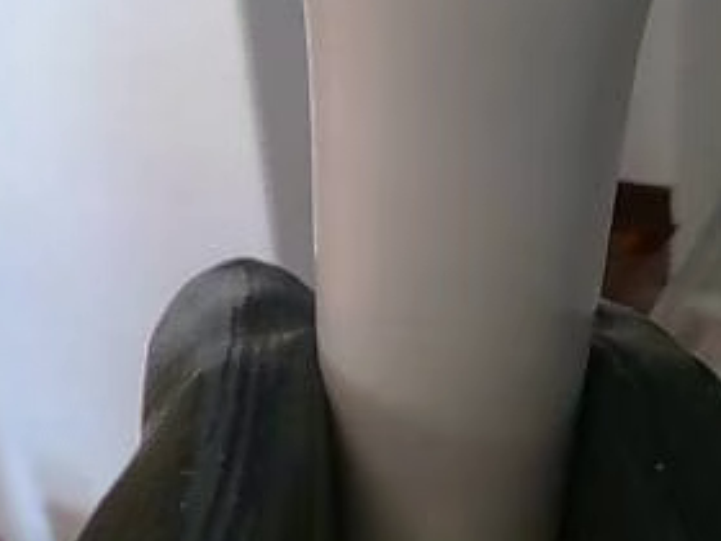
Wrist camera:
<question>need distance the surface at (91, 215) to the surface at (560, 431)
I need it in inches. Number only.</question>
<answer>28.4</answer>
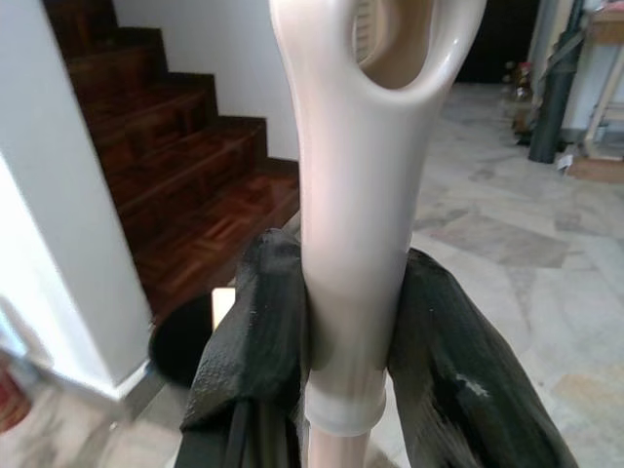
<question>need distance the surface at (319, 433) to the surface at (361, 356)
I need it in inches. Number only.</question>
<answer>1.4</answer>
